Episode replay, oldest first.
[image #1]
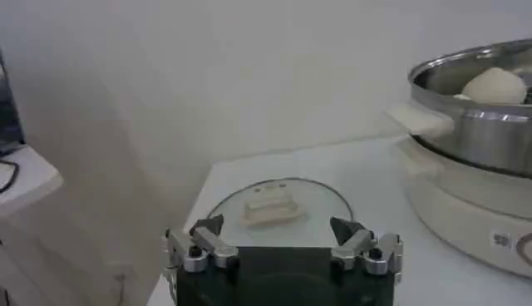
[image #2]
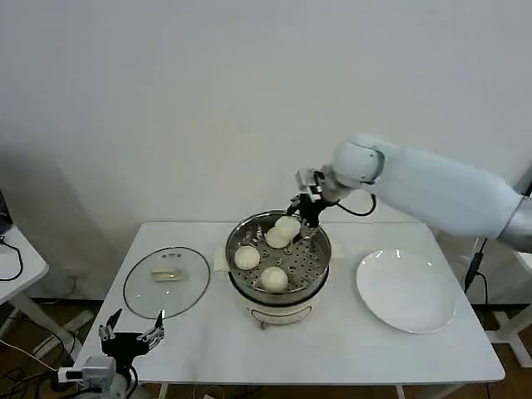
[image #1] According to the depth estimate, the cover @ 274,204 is 487 mm from the camera.
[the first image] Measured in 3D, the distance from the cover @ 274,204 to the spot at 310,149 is 275 mm.
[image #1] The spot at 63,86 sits 744 mm from the camera.
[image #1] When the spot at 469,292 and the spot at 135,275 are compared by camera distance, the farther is the spot at 135,275.
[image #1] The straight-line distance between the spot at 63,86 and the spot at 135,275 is 768 mm.
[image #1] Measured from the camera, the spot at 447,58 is 429 mm away.
